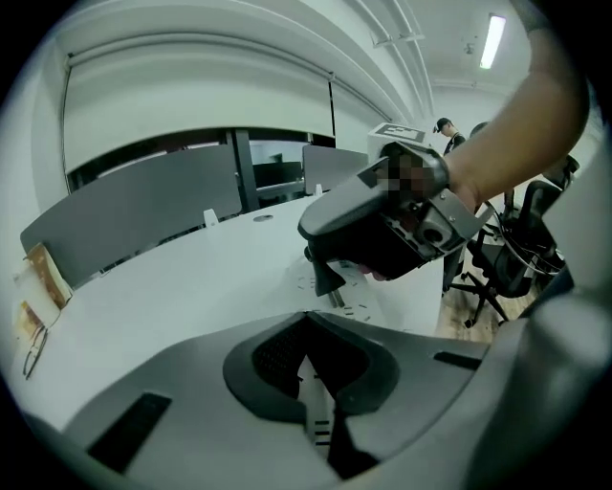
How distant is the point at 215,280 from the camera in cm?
20.9

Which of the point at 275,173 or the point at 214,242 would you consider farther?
the point at 275,173

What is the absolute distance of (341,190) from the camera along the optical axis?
110 millimetres

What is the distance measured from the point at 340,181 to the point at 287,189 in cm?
44.0

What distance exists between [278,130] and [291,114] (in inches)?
5.71

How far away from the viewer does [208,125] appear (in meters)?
0.499

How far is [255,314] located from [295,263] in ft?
0.354

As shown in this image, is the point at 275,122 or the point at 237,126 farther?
the point at 275,122

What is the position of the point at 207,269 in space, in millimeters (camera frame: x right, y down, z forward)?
(-178, 46, 237)

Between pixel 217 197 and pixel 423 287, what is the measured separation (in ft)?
1.853

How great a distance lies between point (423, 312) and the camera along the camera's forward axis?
139mm

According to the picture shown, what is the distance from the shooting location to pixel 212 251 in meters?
0.294

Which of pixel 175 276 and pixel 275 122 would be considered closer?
pixel 175 276

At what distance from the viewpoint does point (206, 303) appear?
6.61 inches

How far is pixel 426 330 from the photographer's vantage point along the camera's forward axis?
0.388 feet

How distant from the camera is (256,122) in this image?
64.6 centimetres

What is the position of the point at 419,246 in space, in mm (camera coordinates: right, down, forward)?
(114, 2, 121)
